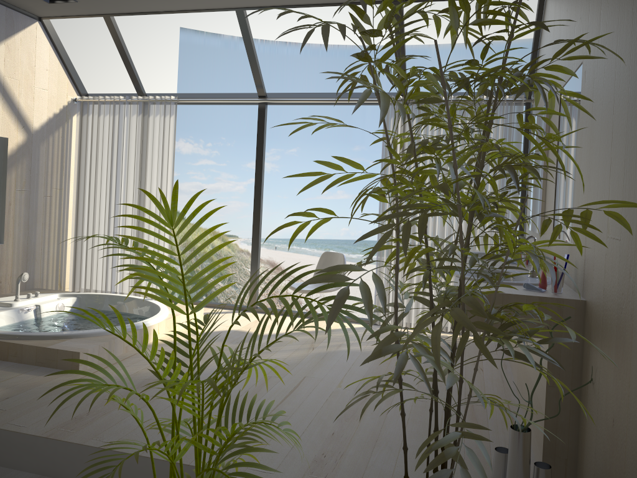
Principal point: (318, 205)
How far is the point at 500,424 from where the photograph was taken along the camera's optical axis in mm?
2901

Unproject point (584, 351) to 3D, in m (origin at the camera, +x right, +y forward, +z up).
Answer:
(1.08, 2.24, -0.59)

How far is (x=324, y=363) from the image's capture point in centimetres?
383

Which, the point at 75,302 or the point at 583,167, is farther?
the point at 75,302

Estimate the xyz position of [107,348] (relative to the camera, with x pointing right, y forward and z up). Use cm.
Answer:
(-140, 365, -95)

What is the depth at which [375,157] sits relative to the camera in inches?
608

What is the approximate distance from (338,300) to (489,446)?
1.96 m

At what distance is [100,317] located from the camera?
15.7ft

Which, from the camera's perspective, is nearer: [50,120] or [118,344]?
[118,344]

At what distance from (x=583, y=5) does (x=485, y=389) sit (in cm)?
227

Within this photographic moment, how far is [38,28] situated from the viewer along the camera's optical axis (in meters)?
5.31

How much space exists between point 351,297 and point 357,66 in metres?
0.61

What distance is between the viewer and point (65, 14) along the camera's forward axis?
204 inches

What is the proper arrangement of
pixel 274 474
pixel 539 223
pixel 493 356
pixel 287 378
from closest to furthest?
1. pixel 274 474
2. pixel 287 378
3. pixel 539 223
4. pixel 493 356

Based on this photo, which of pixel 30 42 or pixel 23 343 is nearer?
pixel 23 343

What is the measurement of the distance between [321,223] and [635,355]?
101 centimetres

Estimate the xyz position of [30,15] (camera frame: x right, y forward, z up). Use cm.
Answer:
(-272, 520, 180)

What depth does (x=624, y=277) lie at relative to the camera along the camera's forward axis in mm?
1739

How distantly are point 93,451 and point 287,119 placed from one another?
44.6 ft

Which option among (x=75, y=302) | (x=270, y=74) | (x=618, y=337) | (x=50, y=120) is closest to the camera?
(x=618, y=337)

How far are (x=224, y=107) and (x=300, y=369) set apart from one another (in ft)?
40.5

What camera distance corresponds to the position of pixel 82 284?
582 centimetres

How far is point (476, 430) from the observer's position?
281 centimetres
